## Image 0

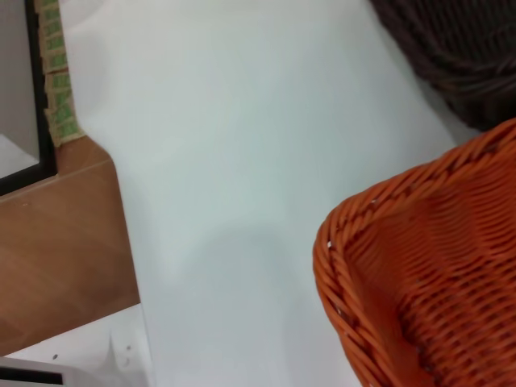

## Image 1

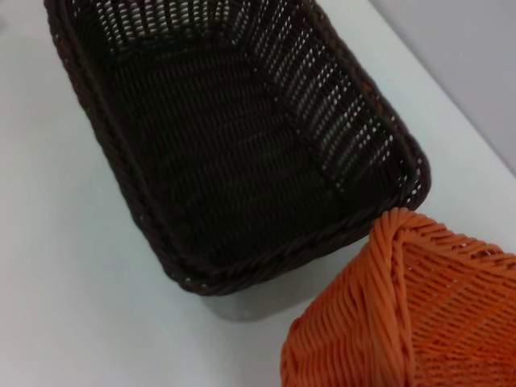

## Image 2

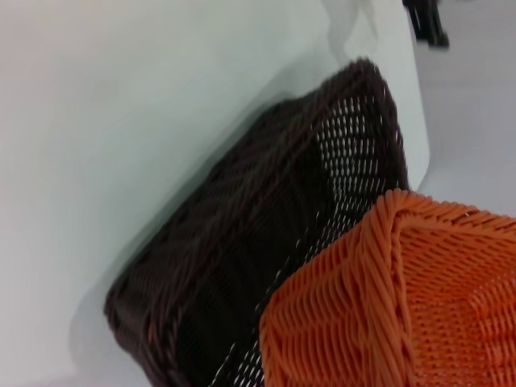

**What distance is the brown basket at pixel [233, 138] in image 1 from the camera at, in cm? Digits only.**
44.3

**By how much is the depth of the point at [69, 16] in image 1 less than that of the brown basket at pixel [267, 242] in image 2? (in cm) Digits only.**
9.0

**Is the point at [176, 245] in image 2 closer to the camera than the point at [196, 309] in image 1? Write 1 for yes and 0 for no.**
1

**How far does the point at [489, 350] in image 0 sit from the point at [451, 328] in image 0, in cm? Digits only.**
2.0

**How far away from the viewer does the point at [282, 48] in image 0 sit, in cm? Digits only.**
38.7

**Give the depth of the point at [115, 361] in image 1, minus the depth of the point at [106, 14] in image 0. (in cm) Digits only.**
-11.1

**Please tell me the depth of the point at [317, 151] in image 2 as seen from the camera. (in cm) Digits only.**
49.0

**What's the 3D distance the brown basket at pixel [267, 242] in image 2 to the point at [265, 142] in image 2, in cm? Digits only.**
13.8

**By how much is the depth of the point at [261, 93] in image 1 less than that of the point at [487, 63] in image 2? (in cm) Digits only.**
32.6

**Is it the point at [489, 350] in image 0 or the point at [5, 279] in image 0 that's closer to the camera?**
point at [489, 350] in image 0

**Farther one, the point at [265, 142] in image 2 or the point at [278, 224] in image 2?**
point at [278, 224] in image 2

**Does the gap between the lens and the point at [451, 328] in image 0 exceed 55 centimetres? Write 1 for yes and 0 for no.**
0

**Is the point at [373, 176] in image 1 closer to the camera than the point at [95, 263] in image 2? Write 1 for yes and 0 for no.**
0

